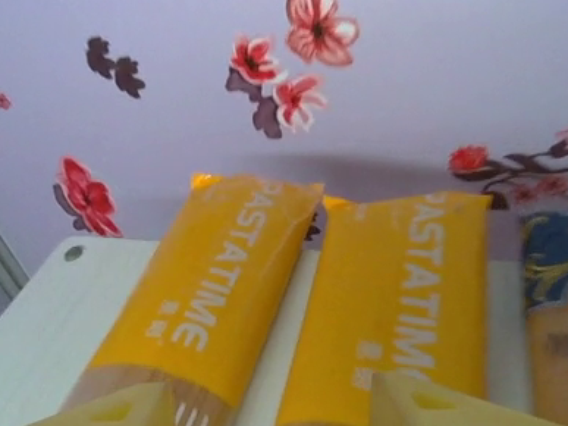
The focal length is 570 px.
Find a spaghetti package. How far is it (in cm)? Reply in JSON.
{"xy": [397, 303], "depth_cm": 25.1}
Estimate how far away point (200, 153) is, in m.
0.552
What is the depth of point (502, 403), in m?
0.231
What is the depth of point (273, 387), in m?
0.265
